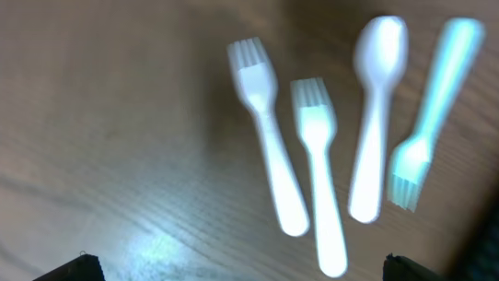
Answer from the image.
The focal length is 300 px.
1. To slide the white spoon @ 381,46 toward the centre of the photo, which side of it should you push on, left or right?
Right
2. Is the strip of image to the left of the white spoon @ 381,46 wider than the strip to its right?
Yes
